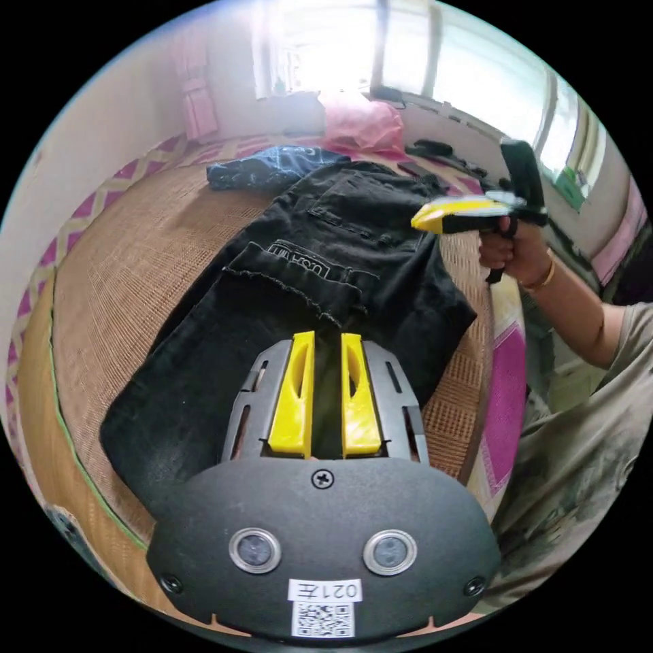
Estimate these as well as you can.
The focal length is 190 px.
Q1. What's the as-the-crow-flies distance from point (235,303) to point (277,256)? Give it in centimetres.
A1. Around 9.9 centimetres.

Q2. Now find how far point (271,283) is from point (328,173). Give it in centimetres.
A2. Around 40.3 centimetres.

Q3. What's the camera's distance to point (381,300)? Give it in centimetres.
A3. Around 26.9 centimetres.

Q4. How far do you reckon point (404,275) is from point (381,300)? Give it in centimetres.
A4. Around 6.2 centimetres.

